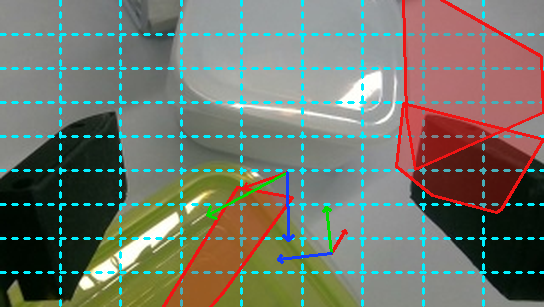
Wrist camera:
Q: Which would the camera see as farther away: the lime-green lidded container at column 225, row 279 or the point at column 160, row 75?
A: The point at column 160, row 75
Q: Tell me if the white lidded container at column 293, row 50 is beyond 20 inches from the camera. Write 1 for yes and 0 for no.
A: 0
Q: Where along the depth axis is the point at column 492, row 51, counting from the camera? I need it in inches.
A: 13 inches
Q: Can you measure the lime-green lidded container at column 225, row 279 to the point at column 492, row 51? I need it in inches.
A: 12 inches
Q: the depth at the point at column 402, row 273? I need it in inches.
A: 9 inches
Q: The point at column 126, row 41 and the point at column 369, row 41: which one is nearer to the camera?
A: The point at column 369, row 41
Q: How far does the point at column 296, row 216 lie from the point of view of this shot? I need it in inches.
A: 9 inches
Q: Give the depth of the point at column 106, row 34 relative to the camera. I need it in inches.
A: 9 inches
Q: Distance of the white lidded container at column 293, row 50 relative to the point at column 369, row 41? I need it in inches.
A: 2 inches
